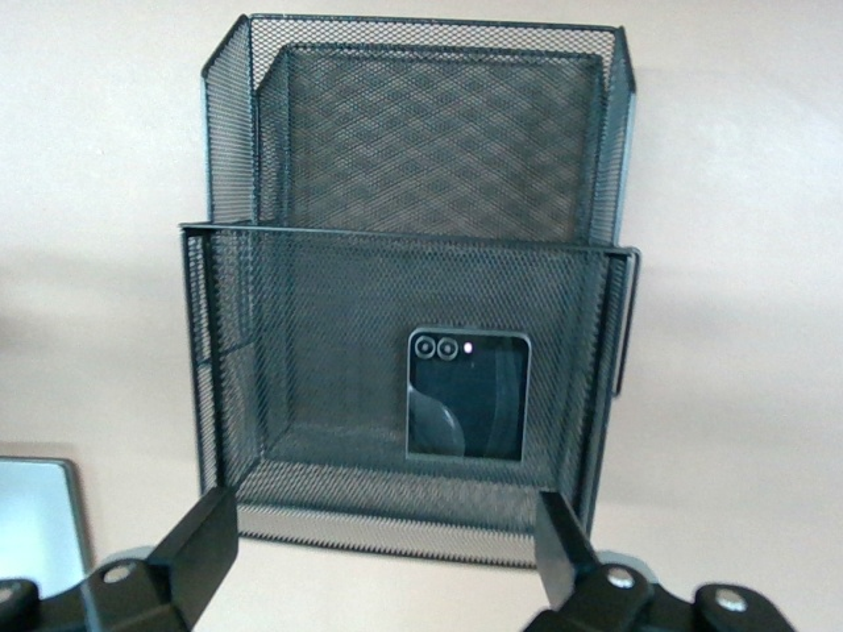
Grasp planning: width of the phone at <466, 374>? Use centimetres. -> 7.0cm
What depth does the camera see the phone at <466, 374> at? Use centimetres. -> 30.0cm
